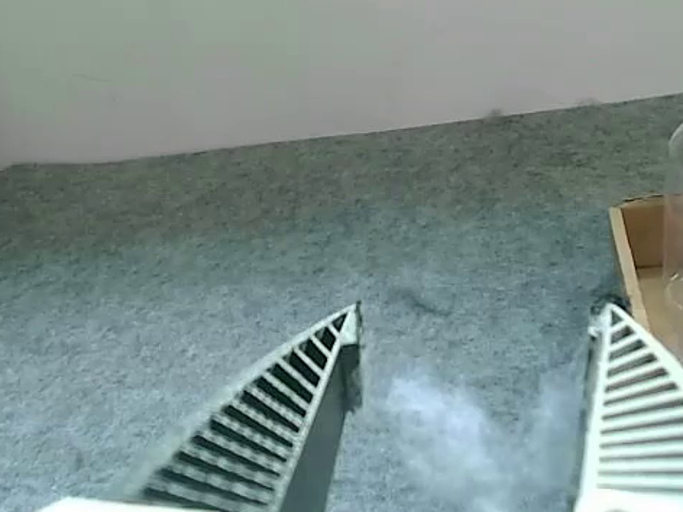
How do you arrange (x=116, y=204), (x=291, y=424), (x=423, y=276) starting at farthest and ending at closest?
(x=116, y=204)
(x=423, y=276)
(x=291, y=424)

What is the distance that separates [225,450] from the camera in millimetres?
96

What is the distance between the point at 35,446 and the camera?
33.8 cm

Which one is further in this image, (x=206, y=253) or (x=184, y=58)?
(x=184, y=58)

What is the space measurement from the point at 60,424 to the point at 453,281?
0.215 meters

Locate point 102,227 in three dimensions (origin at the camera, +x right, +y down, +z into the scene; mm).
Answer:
(-172, -21, 483)

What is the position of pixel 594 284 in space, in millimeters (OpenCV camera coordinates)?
(126, 14, 322)

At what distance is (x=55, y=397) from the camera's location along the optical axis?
0.361 metres

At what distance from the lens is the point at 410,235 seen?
0.387 metres

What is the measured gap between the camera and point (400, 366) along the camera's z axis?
1.033 feet

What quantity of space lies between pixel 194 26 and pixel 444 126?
193 millimetres

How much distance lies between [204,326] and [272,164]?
163 mm

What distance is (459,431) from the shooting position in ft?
0.917

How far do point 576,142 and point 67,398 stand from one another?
338 millimetres

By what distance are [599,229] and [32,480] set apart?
0.311m

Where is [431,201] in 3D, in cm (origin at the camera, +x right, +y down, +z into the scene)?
(5.7, -3.4, 40.7)

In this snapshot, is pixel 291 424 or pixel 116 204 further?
pixel 116 204

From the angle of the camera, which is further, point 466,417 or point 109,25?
point 109,25

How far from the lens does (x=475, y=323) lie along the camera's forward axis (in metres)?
0.323

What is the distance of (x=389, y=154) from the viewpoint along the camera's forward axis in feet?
1.517

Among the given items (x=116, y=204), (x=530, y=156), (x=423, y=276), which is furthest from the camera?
(x=116, y=204)

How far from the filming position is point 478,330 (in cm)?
31.8

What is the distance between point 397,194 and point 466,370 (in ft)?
0.503
